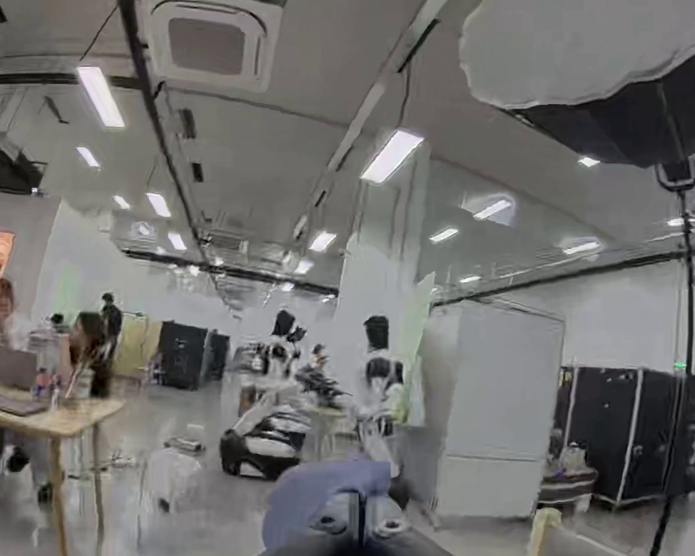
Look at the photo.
front-most of the spot at pixel (619, 434), the spot at pixel (646, 528) - the spot at pixel (646, 528)
3D dist the spot at pixel (499, 64) to the spot at pixel (302, 84) - 4.94 m
estimated depth of the spot at pixel (499, 64) - 0.79 m
